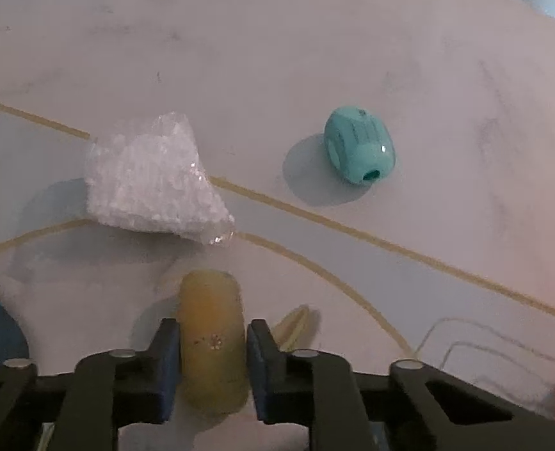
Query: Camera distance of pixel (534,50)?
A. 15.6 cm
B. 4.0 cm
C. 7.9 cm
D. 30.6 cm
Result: D
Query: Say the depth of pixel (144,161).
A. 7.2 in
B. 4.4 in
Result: A
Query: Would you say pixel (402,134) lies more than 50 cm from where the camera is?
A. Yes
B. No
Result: B
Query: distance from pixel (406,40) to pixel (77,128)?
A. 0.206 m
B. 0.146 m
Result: A
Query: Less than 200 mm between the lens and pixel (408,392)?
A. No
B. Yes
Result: B
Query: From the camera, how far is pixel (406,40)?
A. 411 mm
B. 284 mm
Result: B
